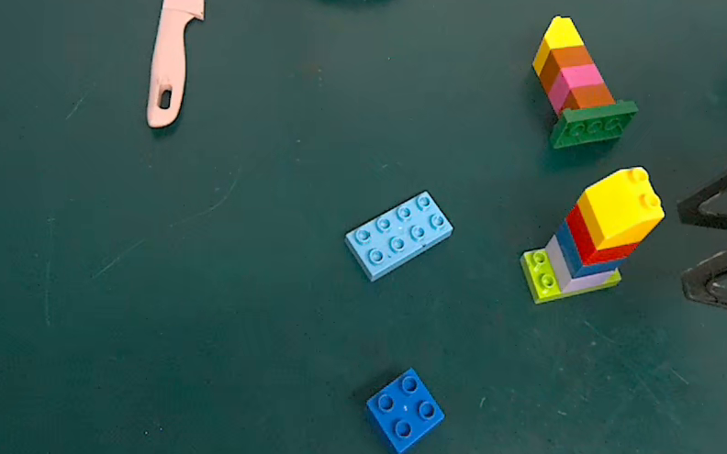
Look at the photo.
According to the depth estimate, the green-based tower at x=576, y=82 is 43 cm from the camera.
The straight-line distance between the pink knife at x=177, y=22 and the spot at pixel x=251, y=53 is 6 cm.
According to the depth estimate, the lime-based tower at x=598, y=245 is 33 cm from the camera.
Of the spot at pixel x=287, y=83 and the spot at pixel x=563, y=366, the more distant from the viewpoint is the spot at pixel x=287, y=83.
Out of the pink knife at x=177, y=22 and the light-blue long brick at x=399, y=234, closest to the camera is the light-blue long brick.
